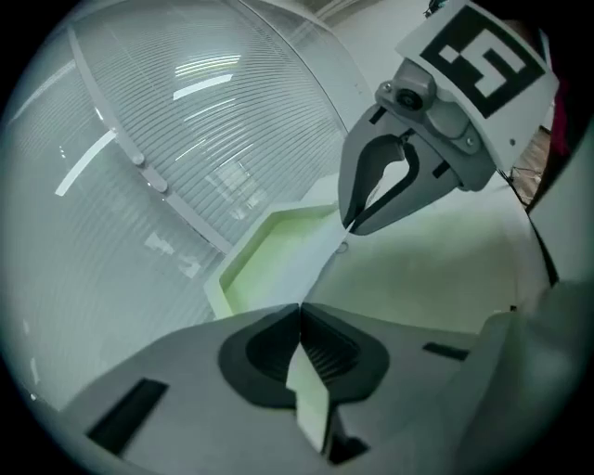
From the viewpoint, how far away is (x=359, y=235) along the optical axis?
12.7cm

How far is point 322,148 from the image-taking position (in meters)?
0.608

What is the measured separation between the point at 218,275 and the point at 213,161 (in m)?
0.295

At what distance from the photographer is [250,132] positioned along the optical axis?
1.224 ft

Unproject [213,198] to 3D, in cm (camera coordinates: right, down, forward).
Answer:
(-22.9, -10.1, 33.2)

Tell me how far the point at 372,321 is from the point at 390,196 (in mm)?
92

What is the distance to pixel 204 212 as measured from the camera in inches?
12.63

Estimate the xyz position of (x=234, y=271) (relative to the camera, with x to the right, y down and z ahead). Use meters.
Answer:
(-0.137, 0.075, 0.276)

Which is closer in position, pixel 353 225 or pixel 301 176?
pixel 353 225

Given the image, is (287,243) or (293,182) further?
(293,182)

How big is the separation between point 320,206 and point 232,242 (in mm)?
270

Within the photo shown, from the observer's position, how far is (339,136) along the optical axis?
706 millimetres

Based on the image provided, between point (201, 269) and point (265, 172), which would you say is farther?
point (265, 172)

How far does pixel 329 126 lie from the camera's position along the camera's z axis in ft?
2.117

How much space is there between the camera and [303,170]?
53.7 cm

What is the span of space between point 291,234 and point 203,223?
0.234 meters

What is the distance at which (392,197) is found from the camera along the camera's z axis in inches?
3.82

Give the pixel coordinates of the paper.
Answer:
(311, 263)
